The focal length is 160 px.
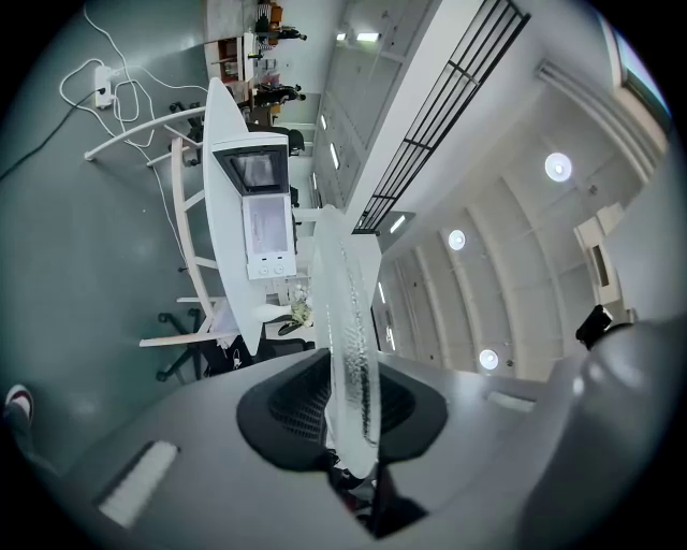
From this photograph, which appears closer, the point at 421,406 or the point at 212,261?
the point at 421,406

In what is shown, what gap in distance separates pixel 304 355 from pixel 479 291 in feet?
17.57

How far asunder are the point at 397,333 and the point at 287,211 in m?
6.88

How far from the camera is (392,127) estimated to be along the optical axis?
1.90m

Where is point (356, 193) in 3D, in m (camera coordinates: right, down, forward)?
(0.356, -1.703, 3.213)

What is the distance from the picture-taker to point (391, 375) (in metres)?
0.07

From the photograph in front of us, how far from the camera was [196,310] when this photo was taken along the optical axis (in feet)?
3.88

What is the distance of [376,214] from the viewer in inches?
167.78

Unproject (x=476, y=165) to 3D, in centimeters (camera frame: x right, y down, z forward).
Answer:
(307.1, -245.5, 261.8)

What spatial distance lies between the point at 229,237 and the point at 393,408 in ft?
2.35

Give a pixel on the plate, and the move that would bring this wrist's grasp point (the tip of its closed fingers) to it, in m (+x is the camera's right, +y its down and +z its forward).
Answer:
[350,356], offset (-0.002, -0.005, -0.020)

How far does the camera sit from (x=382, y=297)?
6195mm

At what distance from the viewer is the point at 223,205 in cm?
50.3

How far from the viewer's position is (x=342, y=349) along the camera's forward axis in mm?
94

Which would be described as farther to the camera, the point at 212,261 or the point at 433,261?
the point at 433,261

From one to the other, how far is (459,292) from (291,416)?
18.381ft

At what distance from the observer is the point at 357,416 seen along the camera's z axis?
0.08m

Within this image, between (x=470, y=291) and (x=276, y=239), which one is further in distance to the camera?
(x=470, y=291)
